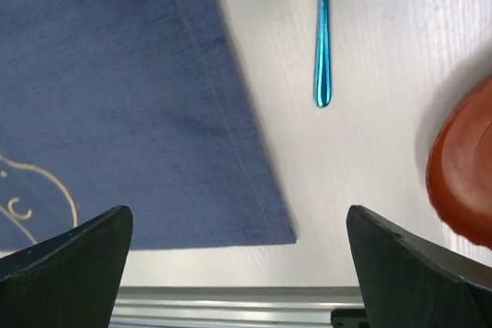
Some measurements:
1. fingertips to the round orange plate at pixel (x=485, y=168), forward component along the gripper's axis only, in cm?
7.4 centimetres
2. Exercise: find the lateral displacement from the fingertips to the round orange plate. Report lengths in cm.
right by 16.7 centimetres
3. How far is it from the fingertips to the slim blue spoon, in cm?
12.2 centimetres
